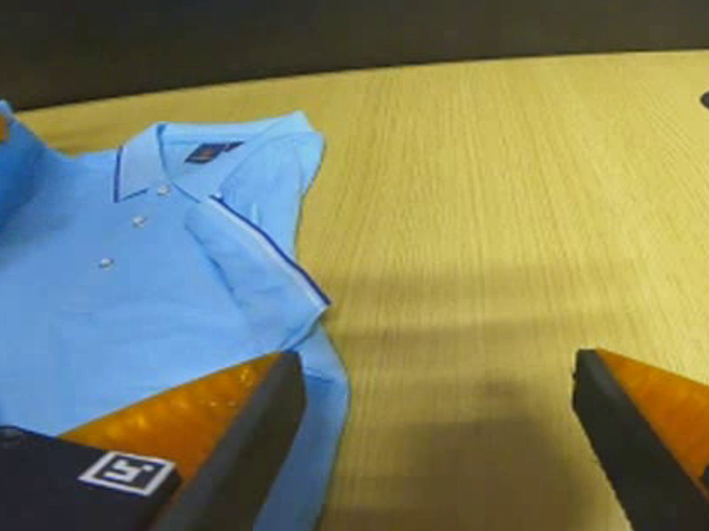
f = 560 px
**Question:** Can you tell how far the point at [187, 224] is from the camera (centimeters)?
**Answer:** 36.7 cm.

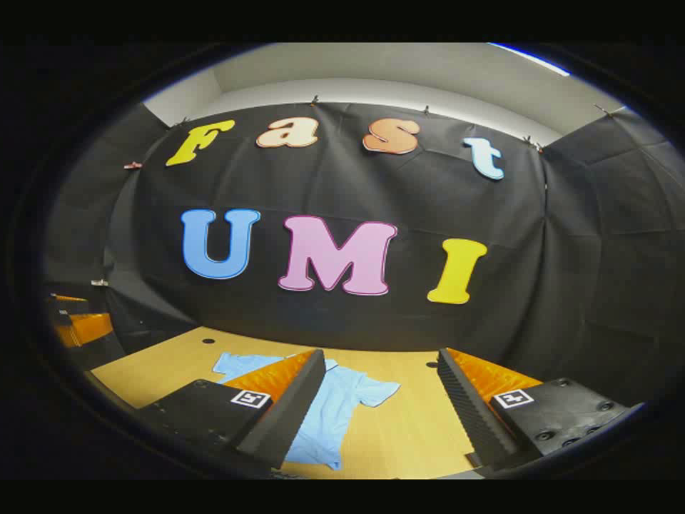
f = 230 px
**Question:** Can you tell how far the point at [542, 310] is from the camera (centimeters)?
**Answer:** 66.2 cm.

